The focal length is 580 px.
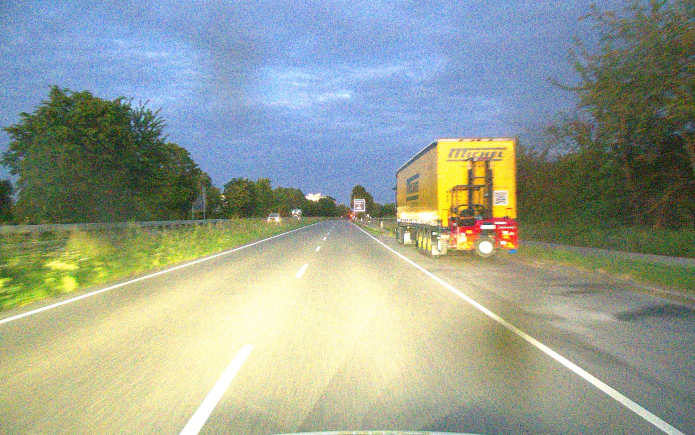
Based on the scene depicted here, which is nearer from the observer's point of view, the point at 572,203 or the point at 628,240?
the point at 628,240

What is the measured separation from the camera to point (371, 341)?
713 centimetres

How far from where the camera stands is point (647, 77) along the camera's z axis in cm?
2012

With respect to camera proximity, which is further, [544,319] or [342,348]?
[544,319]

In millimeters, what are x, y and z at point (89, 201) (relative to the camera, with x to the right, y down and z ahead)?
(-22708, -1042, 50394)

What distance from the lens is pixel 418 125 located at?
19.2 metres

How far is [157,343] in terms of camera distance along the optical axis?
6.80m

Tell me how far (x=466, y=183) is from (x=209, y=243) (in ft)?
34.4

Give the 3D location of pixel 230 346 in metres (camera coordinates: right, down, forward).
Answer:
(-1.43, 1.47, 6.79)

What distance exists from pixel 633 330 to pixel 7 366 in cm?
763

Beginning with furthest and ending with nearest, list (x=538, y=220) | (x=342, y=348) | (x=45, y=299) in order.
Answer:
1. (x=538, y=220)
2. (x=45, y=299)
3. (x=342, y=348)

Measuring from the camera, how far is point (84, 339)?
23.1ft

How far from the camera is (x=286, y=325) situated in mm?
8129

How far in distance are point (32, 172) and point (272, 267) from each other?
32.5m

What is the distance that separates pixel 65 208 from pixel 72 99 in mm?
8109

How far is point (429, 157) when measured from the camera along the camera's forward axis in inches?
821

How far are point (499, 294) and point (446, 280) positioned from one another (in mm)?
2589

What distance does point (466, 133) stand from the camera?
19381 millimetres

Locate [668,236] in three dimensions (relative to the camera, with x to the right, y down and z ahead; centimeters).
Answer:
(1143, 77, 2120)

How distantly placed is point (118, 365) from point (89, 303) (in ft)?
14.3

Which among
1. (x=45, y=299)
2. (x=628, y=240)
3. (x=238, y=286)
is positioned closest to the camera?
(x=45, y=299)

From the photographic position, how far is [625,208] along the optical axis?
29305 mm

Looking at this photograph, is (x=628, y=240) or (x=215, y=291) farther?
(x=628, y=240)
